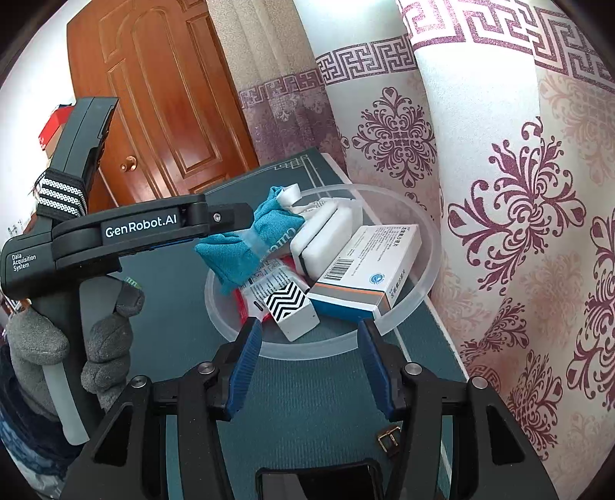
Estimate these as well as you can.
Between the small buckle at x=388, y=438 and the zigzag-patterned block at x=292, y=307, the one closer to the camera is the small buckle.
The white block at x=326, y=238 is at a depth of 18 centimetres.
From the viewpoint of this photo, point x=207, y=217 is 10 centimetres away.
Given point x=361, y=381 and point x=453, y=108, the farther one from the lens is point x=361, y=381.
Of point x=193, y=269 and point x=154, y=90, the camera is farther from point x=154, y=90.
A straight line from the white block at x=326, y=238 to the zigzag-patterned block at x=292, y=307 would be 6 centimetres long.
